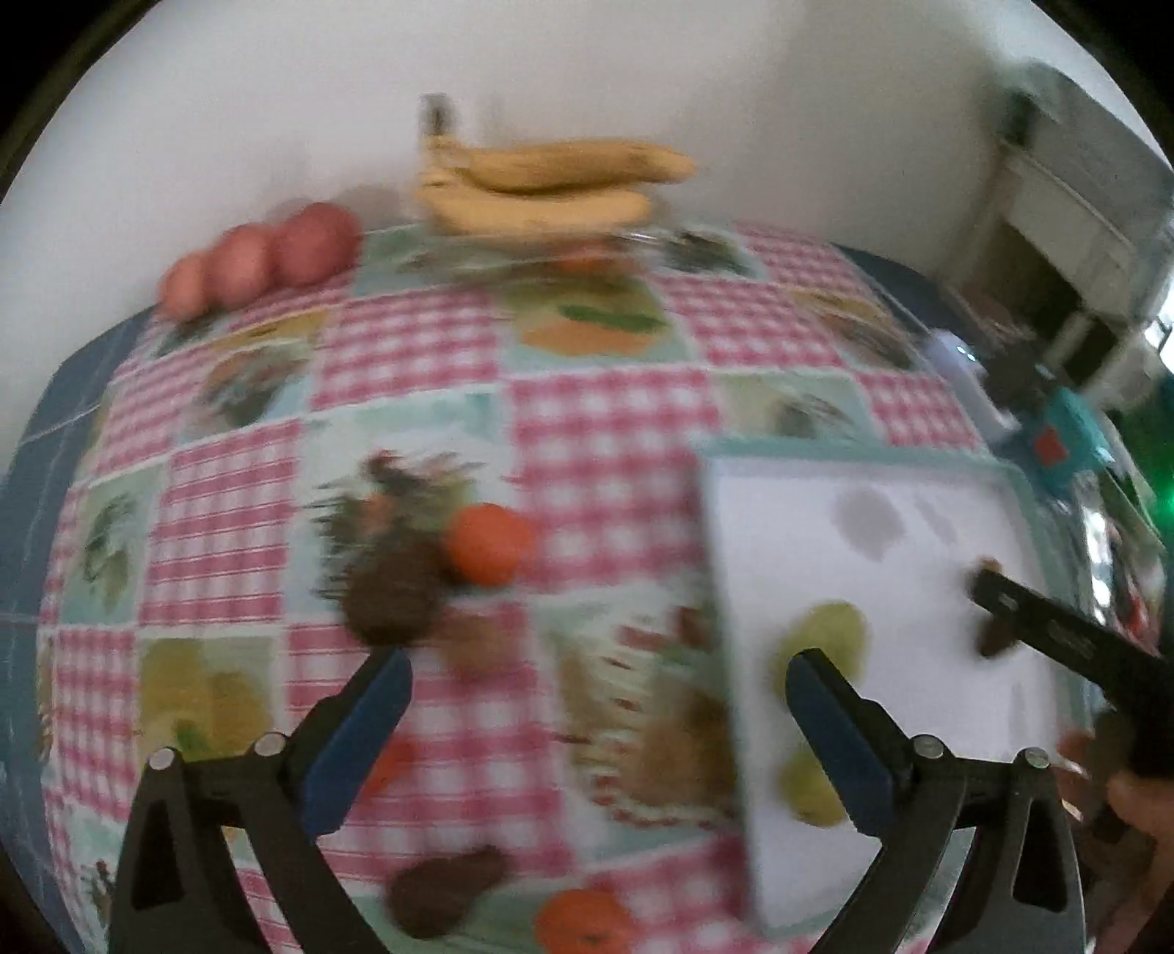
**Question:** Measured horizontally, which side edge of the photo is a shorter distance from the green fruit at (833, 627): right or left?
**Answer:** right

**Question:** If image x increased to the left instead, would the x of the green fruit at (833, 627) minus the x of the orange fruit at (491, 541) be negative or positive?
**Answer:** negative

